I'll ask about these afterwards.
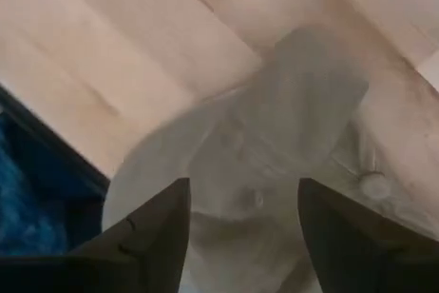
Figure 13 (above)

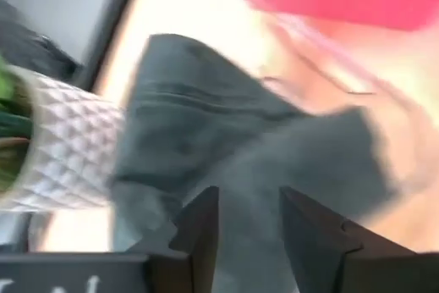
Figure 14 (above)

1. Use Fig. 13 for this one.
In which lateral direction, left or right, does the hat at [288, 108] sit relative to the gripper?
right
